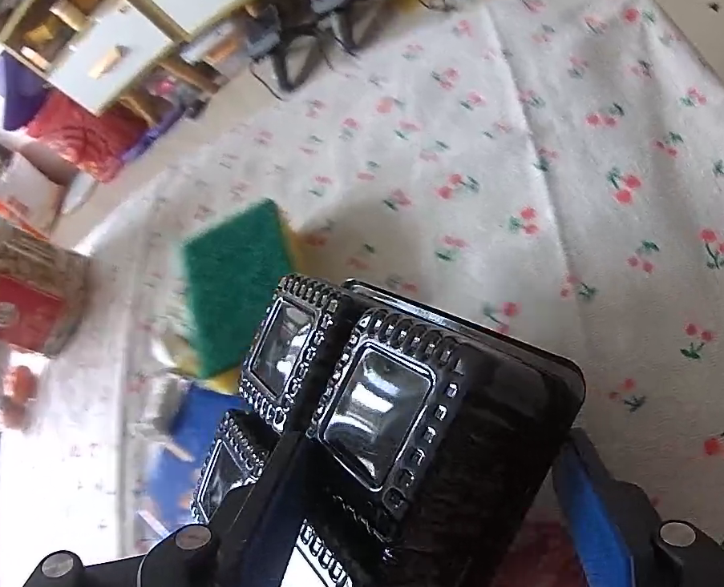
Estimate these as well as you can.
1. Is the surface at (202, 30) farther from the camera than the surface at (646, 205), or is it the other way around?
the surface at (202, 30)
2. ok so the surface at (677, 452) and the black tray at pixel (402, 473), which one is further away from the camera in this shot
the surface at (677, 452)
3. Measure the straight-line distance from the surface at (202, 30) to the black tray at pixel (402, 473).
about 119.5 centimetres
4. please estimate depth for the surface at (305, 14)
about 94.9 centimetres
